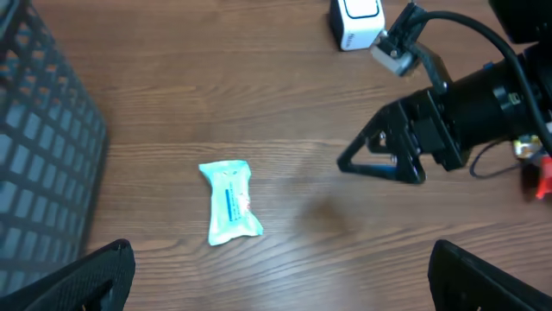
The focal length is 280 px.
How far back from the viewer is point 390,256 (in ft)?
1.413

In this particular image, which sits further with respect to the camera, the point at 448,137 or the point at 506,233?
the point at 506,233

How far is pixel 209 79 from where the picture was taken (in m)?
0.541

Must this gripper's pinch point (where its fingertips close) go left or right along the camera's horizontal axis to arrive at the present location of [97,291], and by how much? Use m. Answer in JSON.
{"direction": "left", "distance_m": 0.049}

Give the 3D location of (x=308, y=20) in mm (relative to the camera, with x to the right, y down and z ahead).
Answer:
(71, -305, 627)

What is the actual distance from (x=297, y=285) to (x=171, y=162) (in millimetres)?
279

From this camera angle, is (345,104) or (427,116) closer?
(427,116)

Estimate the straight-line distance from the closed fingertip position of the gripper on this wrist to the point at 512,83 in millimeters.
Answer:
209

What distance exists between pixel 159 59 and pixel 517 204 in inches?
27.97

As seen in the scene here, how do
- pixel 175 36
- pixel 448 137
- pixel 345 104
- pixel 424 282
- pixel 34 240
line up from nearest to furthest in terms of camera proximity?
pixel 424 282, pixel 448 137, pixel 34 240, pixel 345 104, pixel 175 36

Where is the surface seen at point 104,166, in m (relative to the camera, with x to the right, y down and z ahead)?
(-0.282, 0.016, 0.455)

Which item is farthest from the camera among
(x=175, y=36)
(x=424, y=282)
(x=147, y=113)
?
(x=175, y=36)

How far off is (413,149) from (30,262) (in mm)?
368

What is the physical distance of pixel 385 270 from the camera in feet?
1.383

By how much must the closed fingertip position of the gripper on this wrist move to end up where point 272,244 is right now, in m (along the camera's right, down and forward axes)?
(-0.006, 0.101, 0.330)

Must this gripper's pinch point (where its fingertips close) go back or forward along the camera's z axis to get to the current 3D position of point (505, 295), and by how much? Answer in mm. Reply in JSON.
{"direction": "back", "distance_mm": 35}

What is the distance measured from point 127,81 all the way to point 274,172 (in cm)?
33.0

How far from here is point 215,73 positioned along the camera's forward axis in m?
0.548

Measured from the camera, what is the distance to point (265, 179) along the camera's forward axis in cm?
46.8

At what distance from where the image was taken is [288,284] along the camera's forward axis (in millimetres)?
405

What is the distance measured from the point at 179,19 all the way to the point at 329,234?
535 millimetres

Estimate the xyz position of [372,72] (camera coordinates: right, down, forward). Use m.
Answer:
(0.197, -0.174, 0.578)

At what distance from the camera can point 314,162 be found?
1.594 feet

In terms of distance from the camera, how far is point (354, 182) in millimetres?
476

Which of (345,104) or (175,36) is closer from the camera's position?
(345,104)

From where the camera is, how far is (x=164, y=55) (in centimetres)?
55.8

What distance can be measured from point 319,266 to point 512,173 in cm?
39.9
